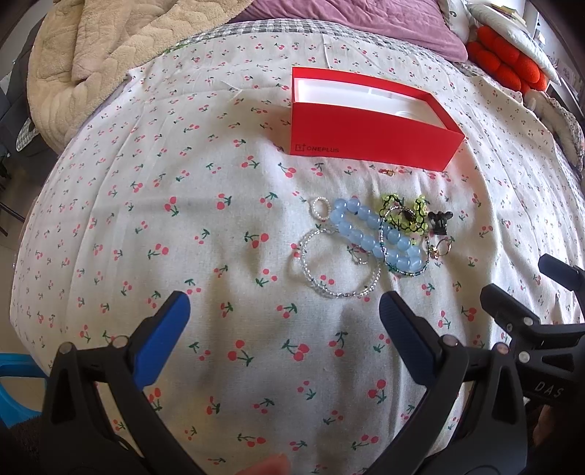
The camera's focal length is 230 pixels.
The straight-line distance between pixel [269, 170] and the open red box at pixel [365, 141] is 9 centimeters.
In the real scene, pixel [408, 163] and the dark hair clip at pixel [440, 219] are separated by 7 centimeters, point to point.
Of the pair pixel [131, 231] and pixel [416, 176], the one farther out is pixel [416, 176].
